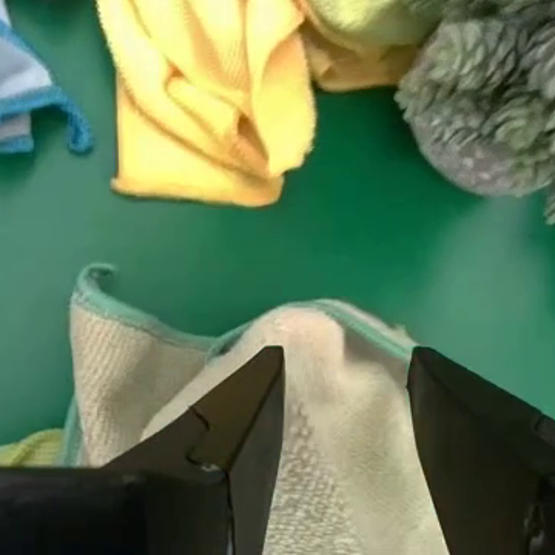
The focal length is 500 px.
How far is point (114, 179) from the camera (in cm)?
19.0
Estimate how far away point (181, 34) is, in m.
0.189
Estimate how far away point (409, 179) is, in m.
0.248
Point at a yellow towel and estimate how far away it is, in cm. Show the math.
Position in the image: (215, 93)
Edges: (117, 103), (312, 103)
Apparent size = 312 − 117 = 195 px
Actual size ≈ 7.5 cm
Distance = focal length × actual size / apparent size = 500 × 7.5 / 195 = 19.2 cm
